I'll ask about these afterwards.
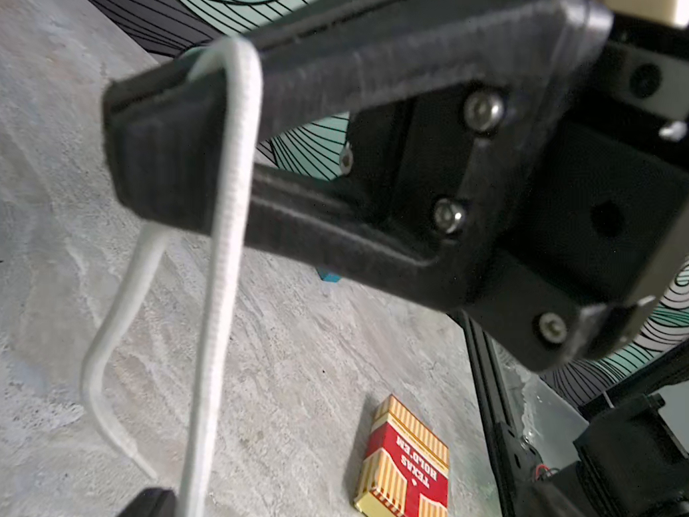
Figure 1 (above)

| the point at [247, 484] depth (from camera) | 0.25 meters |
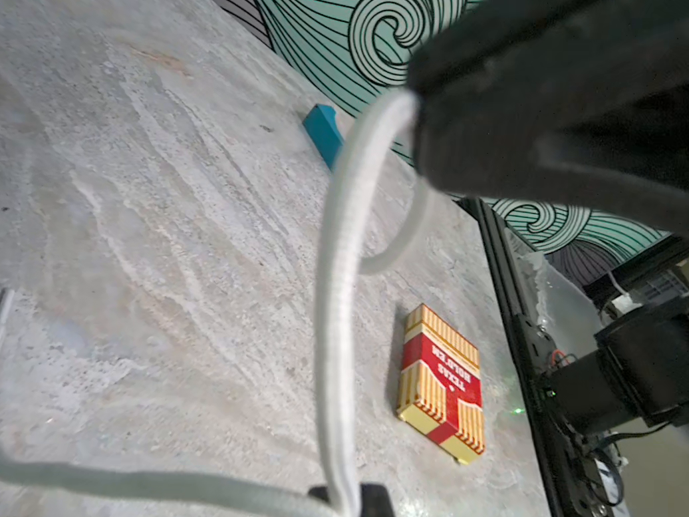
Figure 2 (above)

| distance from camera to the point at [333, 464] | 0.08 meters |
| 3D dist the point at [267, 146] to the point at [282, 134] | 0.04 meters |
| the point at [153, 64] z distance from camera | 0.34 meters |
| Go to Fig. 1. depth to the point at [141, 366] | 0.25 meters |
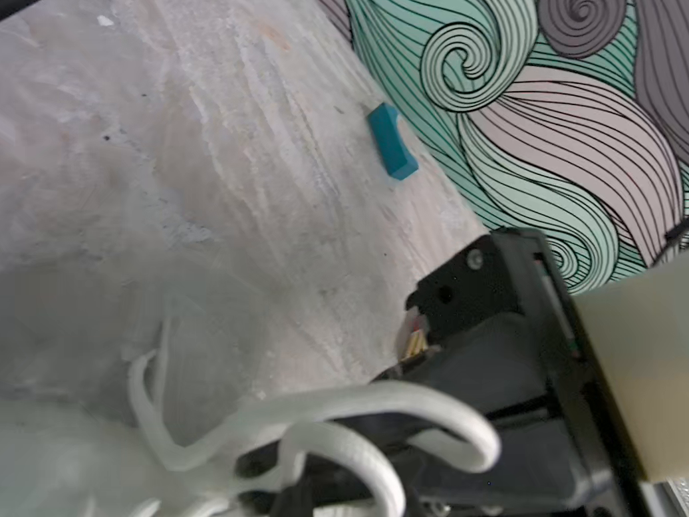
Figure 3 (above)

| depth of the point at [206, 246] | 0.25 meters |
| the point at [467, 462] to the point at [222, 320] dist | 0.16 meters |
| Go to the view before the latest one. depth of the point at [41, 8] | 0.29 meters |
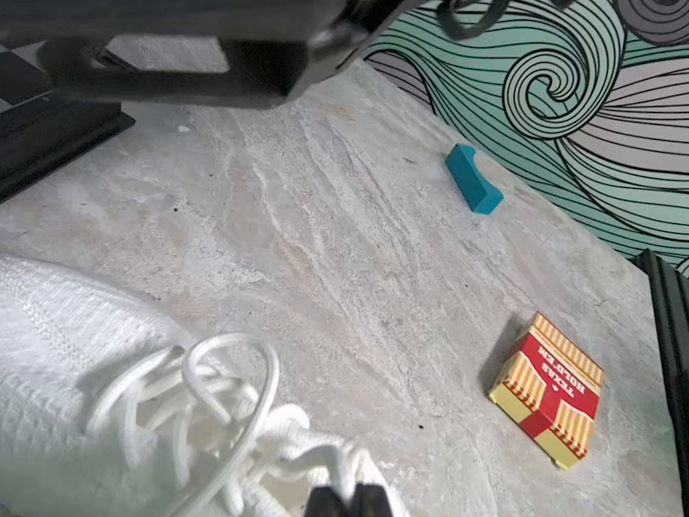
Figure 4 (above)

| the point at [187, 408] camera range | 0.15 meters |
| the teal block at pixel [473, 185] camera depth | 0.46 meters |
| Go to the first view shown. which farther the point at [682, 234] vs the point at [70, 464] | The point at [70, 464] |
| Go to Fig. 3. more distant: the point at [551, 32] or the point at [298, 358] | The point at [551, 32] |
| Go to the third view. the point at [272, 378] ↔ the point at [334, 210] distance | 0.16 meters |
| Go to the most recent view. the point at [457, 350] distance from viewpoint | 0.32 meters |
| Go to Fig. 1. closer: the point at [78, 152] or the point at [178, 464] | The point at [178, 464] |
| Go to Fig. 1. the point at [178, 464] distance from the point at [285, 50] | 0.22 meters |
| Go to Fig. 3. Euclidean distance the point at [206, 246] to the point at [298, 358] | 0.08 meters |
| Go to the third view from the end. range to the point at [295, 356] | 0.27 meters |
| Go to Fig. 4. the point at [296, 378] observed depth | 0.25 meters |
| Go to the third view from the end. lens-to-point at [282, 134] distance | 0.40 meters |
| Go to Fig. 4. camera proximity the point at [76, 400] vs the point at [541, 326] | The point at [76, 400] |
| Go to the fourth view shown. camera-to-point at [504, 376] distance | 0.30 meters |
